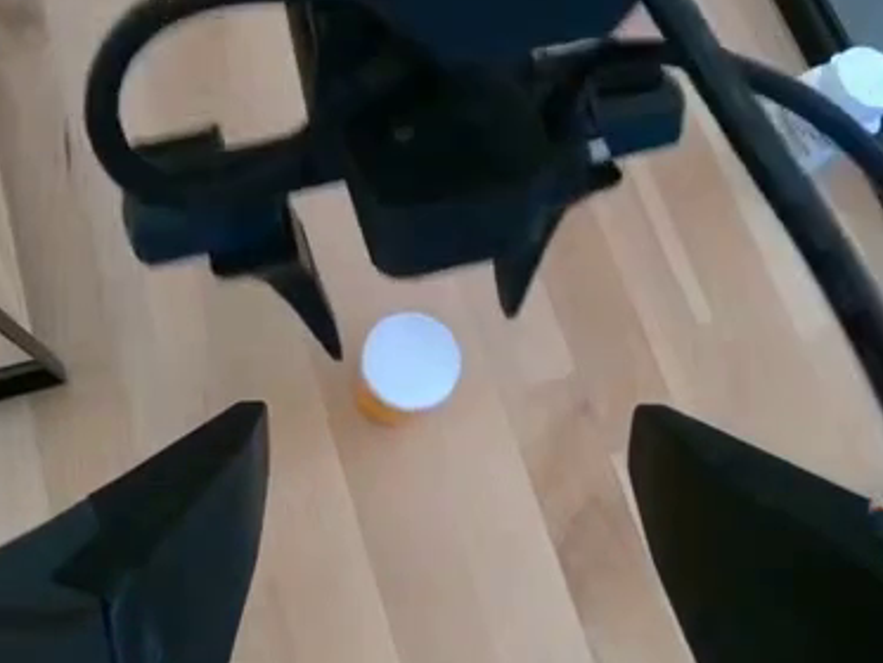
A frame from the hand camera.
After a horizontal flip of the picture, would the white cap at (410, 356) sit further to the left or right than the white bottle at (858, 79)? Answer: right
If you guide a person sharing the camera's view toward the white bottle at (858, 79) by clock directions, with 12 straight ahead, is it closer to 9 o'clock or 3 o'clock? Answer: 3 o'clock
